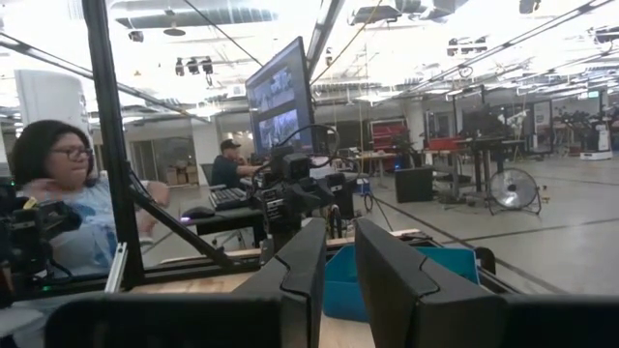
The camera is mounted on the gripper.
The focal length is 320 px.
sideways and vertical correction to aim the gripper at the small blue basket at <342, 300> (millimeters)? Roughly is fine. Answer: 40 right, 311 down
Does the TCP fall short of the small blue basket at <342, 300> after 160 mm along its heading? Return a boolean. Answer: True
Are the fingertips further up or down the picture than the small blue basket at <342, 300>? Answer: Up
